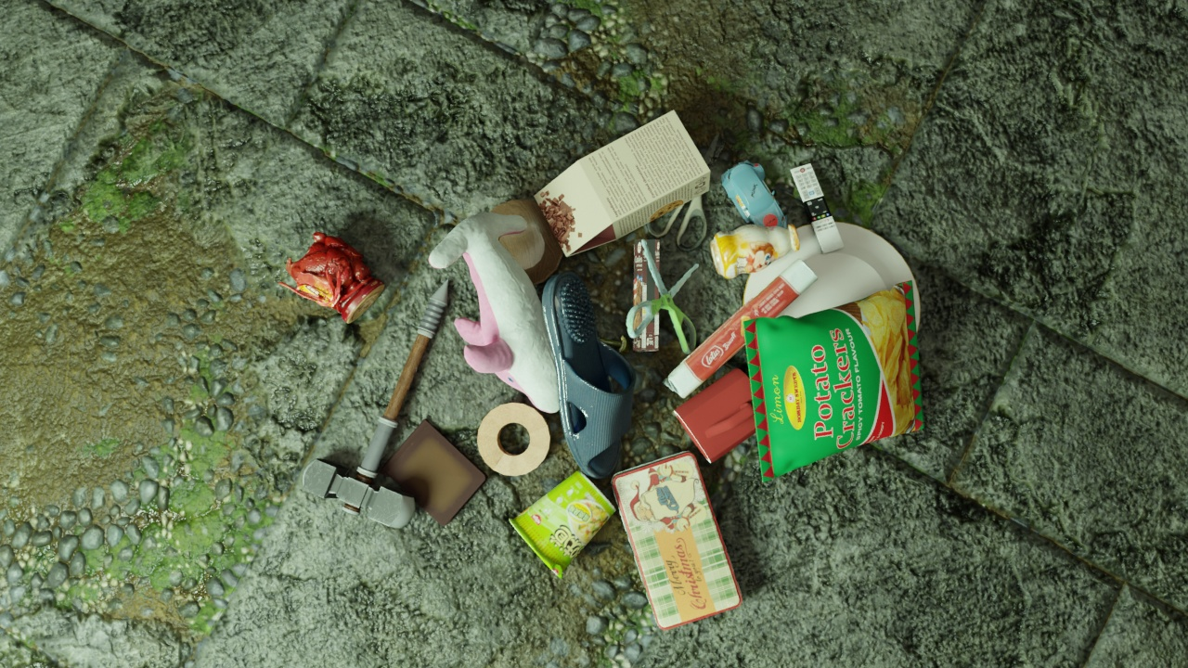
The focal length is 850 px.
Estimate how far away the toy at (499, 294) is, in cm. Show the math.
Edges: (501, 213), (539, 410)
Physical size ~ 25.1 cm
Size in pixels = sqrt((539 - 501)**2 + (410 - 213)**2) = 201 px
Depth = focal length * physical size / size in pixels = 850 * 25.1 / 201 = 106.1 cm
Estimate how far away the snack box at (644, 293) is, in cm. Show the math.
Edges: (649, 239), (649, 352)
Physical size ~ 14.6 cm
Size in pixels = 352 - 239 = 113 px
Depth = focal length * physical size / size in pixels = 850 * 14.6 / 113 = 109.8 cm
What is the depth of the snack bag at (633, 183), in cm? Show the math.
Edges: (548, 225), (696, 147)
Physical size ~ 21.5 cm
Size in pixels = sqrt((696 - 548)**2 + (225 - 147)**2) = 167 px
Depth = focal length * physical size / size in pixels = 850 * 21.5 / 167 = 109.4 cm
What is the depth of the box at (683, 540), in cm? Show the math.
Edges: (647, 463), (699, 619)
Physical size ~ 20.9 cm
Size in pixels = sqrt((699 - 647)**2 + (619 - 463)**2) = 164 px
Depth = focal length * physical size / size in pixels = 850 * 20.9 / 164 = 108.3 cm
